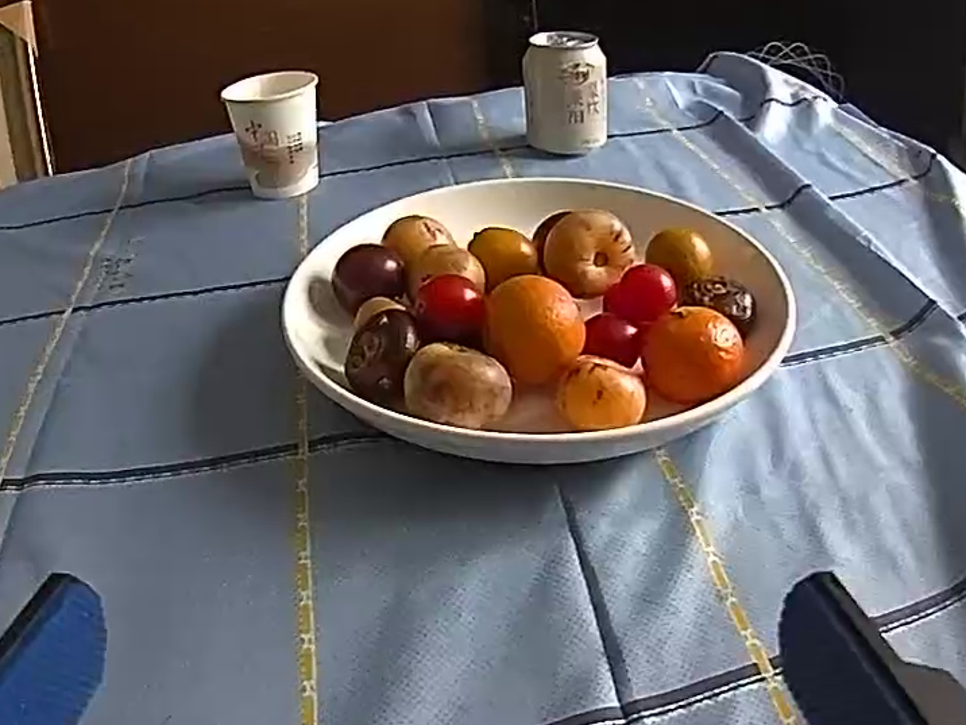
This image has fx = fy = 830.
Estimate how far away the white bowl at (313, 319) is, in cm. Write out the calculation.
Real size ≈ 25.0 cm
Opposite edges: (282, 321), (793, 321)
Apparent size = 793 - 282 = 511 px
Distance from the camera = focal length * real size / apparent size = 830 * 25.0 / 511 = 40.6 cm
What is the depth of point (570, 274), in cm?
41.1
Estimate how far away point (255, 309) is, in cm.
48.4
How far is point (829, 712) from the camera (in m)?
0.092
